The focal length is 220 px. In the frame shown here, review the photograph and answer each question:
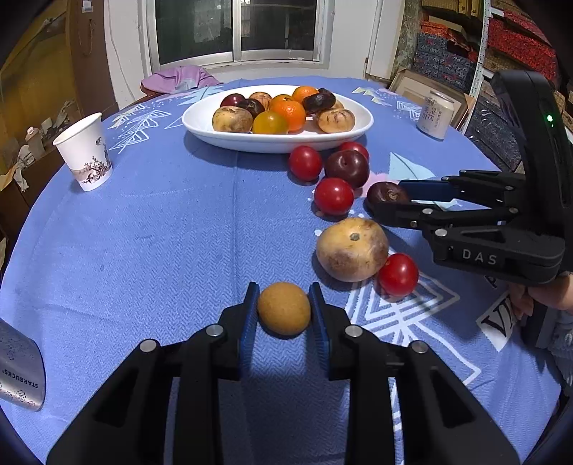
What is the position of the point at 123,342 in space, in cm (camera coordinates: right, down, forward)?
(-10.0, 6.7, 9.9)

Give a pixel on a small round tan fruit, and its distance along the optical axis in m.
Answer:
[284,308], 0.100 m

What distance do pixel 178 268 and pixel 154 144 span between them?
8.82 inches

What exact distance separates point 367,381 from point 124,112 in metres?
0.657

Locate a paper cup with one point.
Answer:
(85,152)

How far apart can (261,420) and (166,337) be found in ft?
0.233

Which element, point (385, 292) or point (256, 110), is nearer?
point (385, 292)

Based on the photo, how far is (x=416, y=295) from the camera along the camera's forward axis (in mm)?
129

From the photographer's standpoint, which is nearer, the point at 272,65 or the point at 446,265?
the point at 446,265

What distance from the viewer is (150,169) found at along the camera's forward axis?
21.5cm

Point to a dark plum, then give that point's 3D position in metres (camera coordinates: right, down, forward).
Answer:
(346,167), at (0.052, -0.056, 0.170)

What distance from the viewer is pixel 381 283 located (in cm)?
12.5

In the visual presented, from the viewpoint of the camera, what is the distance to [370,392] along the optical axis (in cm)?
4.6

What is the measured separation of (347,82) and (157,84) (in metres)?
0.885

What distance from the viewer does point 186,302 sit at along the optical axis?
0.400 feet

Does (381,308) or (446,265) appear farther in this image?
(381,308)

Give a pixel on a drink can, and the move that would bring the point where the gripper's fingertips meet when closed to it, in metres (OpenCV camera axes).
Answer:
(436,113), offset (0.285, -0.260, 0.156)

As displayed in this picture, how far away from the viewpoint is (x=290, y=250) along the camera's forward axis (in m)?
0.151

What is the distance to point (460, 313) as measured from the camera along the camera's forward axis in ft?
0.379

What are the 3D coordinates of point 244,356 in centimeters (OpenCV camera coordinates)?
(-1.4, 4.3, 7.0)

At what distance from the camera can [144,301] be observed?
11.9cm

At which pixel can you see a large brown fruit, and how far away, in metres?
[352,249], 0.117 metres
